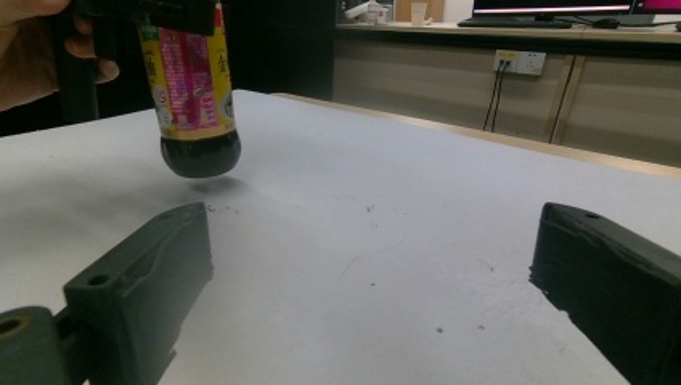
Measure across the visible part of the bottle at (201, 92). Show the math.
Physical size ~ 5.7 cm
Opposite edges: (154, 101), (230, 87)
Apparent size = sqrt((230 - 154)**2 + (101 - 87)**2) = 77 px
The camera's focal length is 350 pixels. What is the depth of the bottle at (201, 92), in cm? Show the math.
Depth = focal length * physical size / apparent size = 350 * 5.7 / 77 = 25.9 cm
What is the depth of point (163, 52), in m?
0.246
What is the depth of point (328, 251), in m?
0.237
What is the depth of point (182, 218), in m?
0.079
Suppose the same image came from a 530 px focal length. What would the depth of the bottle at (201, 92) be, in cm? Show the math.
Depth = focal length * physical size / apparent size = 530 * 5.7 / 77 = 39.2 cm
